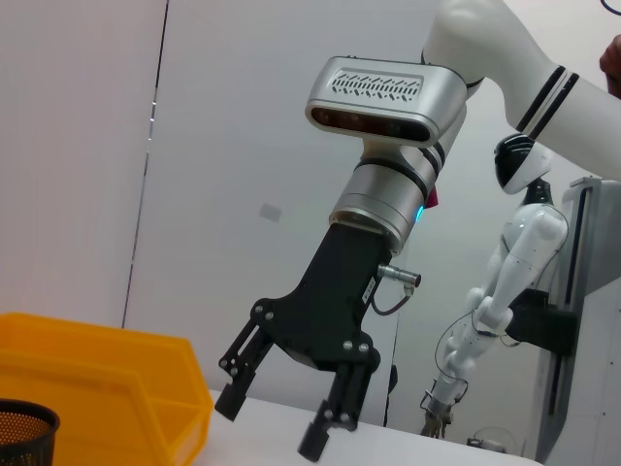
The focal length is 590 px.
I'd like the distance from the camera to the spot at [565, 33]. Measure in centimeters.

284.7 centimeters

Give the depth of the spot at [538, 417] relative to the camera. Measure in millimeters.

2003 millimeters

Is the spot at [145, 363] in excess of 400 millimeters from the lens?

yes

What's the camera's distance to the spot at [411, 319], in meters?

2.456 meters

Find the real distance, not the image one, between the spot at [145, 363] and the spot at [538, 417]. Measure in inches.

69.9 inches

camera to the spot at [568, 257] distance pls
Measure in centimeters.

201.4 centimeters

